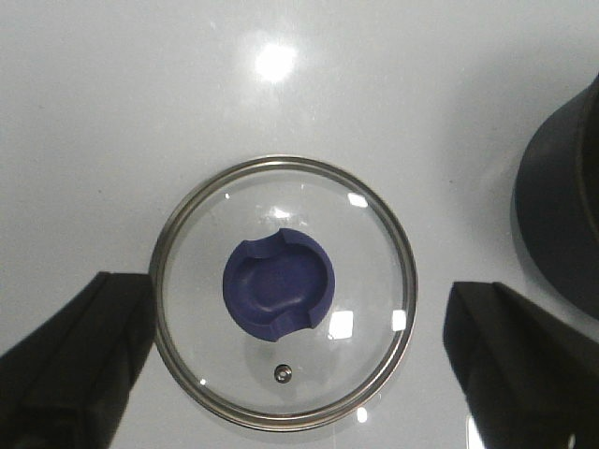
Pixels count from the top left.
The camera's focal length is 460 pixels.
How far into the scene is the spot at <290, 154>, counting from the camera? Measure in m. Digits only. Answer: 0.314
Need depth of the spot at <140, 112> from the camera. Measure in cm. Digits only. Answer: 32.7
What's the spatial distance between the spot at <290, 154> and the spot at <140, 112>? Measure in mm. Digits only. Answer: 112
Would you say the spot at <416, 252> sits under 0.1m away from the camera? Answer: No
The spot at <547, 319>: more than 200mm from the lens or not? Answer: No
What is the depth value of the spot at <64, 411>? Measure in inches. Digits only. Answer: 2.6
